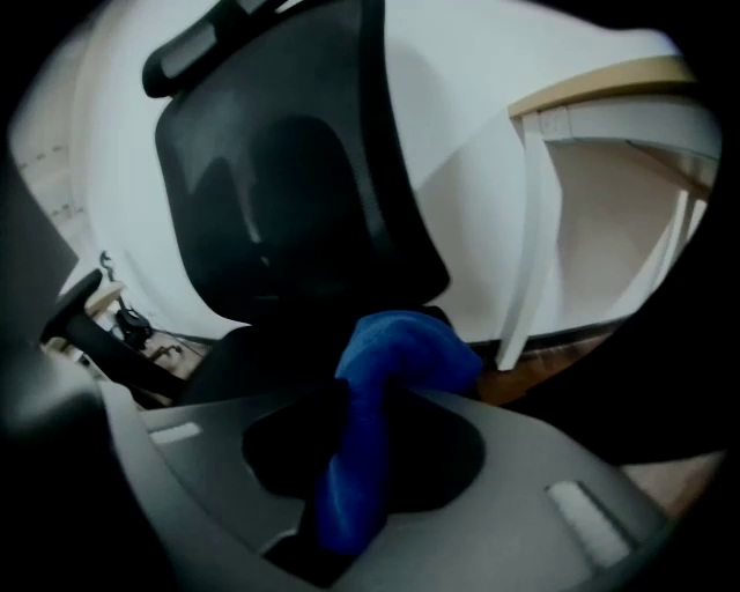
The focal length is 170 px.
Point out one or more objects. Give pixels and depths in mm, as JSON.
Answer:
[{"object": "blue cloth", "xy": [376, 434], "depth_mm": 83}]

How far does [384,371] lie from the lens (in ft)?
0.316
